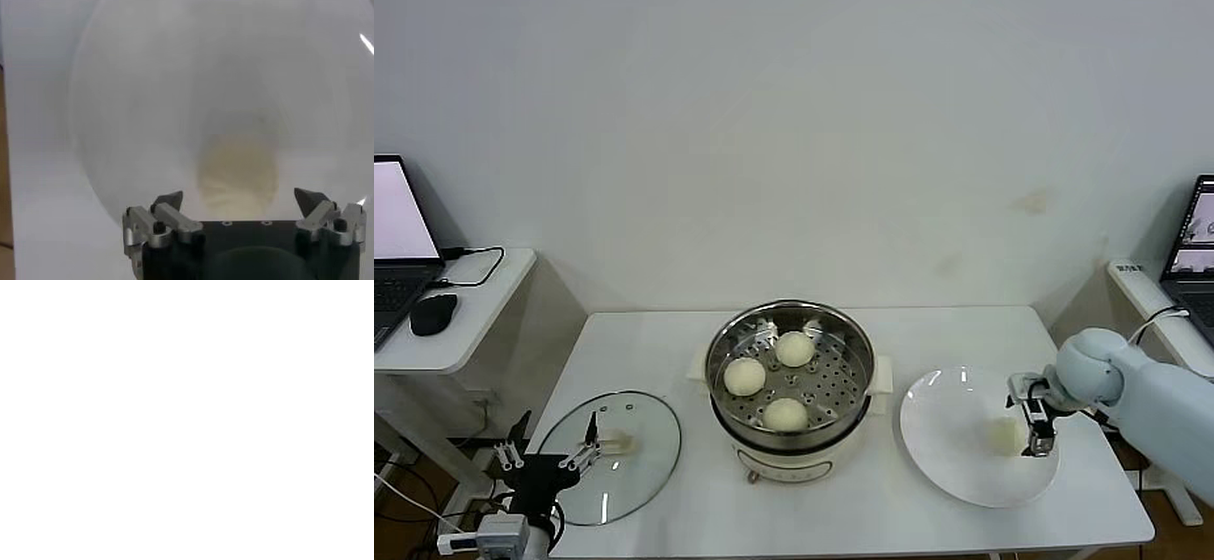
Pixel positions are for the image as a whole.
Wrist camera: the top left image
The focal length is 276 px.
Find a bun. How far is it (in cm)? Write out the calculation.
Location: (238, 172)
Edges: (197, 176), (277, 176)
Apparent size = 277 - 197 = 80 px
True size ≈ 8.3 cm
Depth = focal length × true size / apparent size = 276 × 8.3 / 80 = 28.6 cm
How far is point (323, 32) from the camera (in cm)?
27.1
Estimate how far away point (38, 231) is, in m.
0.25
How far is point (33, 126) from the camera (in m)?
0.24
